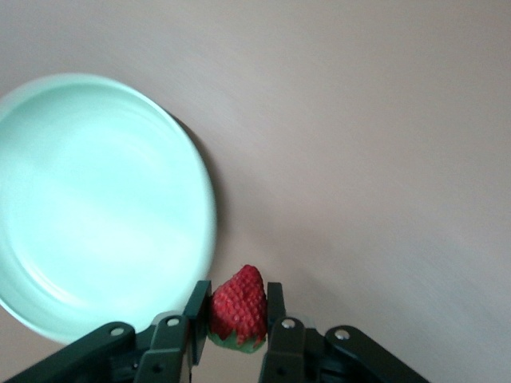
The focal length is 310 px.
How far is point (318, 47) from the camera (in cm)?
22.5
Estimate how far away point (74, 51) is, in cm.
24.7
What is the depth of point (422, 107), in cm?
21.9
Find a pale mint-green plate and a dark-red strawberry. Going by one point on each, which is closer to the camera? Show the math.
Pale mint-green plate: at (97, 200), depth: about 24.6 cm
Dark-red strawberry: at (240, 309), depth: about 13.5 cm
Depths: 13.5 < 24.6
Closer to the camera: dark-red strawberry
